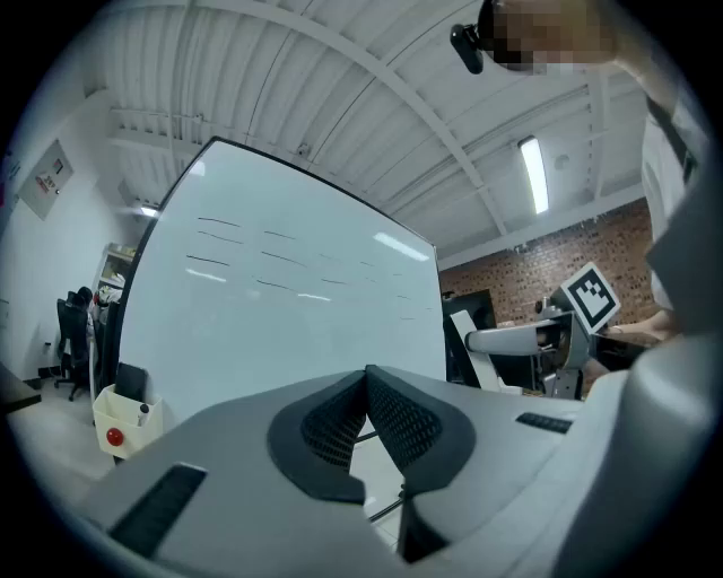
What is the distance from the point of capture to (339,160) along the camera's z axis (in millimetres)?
1466

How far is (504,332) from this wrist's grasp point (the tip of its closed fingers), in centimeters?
14.2

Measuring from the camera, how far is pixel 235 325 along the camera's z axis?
321mm

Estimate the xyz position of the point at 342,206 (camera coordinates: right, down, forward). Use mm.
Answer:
(-78, -324, 627)

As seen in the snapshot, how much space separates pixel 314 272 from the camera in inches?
18.93

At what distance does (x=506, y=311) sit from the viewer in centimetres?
204.3

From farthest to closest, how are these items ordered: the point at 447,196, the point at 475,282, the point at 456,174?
the point at 475,282, the point at 447,196, the point at 456,174

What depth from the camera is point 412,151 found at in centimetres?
136.5

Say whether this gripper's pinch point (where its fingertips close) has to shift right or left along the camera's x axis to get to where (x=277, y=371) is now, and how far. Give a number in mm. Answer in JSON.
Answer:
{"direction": "left", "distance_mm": 206}

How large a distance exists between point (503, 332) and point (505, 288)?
9.277 ft

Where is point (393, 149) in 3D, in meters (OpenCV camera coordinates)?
(0.296, -1.331, 1.352)

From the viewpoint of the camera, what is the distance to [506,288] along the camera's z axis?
83.62 inches

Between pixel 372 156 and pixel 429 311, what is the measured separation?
1559 mm

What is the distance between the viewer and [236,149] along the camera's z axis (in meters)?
0.399

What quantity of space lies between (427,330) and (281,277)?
0.643m

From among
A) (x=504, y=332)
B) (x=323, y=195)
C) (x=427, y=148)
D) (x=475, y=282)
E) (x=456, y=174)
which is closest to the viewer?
(x=504, y=332)

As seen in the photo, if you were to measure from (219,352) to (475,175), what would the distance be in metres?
2.411

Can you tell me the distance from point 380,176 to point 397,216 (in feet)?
2.227

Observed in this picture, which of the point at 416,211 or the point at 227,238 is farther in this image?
the point at 416,211

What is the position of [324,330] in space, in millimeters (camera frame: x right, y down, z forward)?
(-103, 115, 452)

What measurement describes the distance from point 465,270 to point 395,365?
107.47 inches

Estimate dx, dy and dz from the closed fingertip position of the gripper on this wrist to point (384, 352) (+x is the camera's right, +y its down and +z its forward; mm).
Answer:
(67, 166, 445)

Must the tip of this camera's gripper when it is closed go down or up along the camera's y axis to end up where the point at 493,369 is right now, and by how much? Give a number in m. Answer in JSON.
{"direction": "down", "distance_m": 0.046}

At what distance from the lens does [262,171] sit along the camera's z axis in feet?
1.472

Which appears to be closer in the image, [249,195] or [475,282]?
[249,195]

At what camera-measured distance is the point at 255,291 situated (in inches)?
14.51

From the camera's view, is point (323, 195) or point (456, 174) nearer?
point (323, 195)
